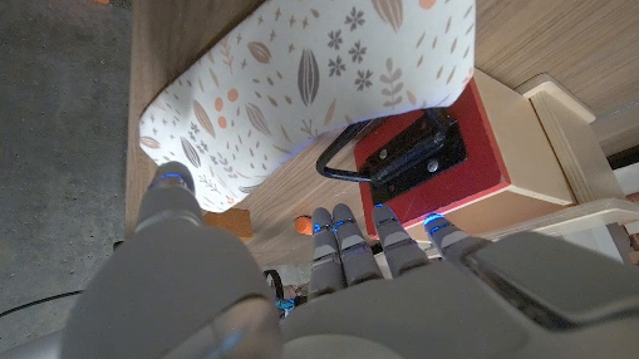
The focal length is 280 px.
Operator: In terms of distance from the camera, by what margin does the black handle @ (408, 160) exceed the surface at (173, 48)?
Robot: I'd say 74 millimetres.
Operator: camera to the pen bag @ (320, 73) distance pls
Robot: Approximately 121 millimetres.
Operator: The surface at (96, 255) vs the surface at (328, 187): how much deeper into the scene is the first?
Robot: About 283 millimetres.
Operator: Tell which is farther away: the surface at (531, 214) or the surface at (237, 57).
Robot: I'd go with the surface at (531, 214).
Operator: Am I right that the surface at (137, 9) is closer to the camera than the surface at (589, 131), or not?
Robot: Yes.
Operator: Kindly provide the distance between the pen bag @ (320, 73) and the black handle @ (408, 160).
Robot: 120 millimetres
